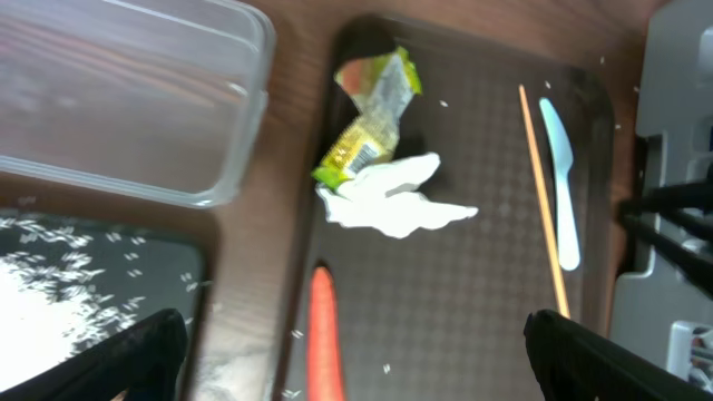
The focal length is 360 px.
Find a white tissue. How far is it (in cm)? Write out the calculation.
Pixel: (374, 202)
Opposite edges: (387, 164), (406, 236)
Apparent size = sqrt((406 - 387)^2 + (236 - 164)^2) = 74 px
Actual size ≈ 6.4 cm
Distance = focal length * actual size / apparent size = 360 * 6.4 / 74 = 31.1 cm
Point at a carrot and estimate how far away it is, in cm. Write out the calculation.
Pixel: (325, 378)
Opposite edges: (308, 334), (338, 333)
Apparent size = sqrt((338 - 308)^2 + (334 - 333)^2) = 30 px
Actual size ≈ 2.4 cm
Distance = focal length * actual size / apparent size = 360 * 2.4 / 30 = 28.8 cm
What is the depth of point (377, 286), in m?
0.318
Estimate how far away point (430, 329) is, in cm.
32.2
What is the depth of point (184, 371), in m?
0.282
